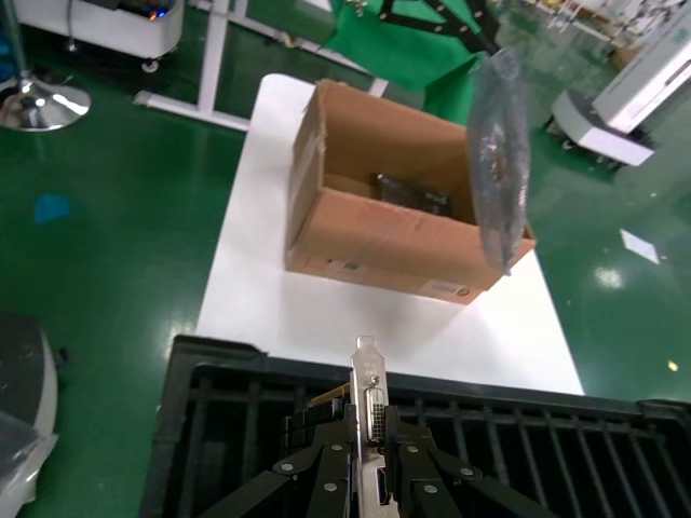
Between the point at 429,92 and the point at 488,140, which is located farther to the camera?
the point at 429,92

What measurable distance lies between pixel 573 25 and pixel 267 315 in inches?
255.22

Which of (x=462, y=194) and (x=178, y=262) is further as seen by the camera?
(x=178, y=262)

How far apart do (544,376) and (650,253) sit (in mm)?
2548

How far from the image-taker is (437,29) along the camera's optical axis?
0.38 m

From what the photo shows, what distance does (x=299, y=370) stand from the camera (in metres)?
0.36

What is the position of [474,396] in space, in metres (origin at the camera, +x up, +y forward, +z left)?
(-0.131, 0.410, -0.123)

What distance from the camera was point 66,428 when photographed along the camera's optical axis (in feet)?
3.23

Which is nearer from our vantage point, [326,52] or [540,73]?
[326,52]

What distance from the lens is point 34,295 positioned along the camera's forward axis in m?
1.14

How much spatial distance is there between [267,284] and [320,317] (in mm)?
86

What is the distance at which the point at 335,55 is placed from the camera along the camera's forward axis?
2.60 m

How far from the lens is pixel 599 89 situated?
14.264 feet

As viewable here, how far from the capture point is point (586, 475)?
43.2 cm

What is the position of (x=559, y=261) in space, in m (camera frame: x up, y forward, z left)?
(0.000, 2.177, -1.096)

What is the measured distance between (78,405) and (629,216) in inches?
126.24

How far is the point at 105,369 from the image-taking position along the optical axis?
1092 millimetres

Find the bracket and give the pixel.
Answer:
(370,399)
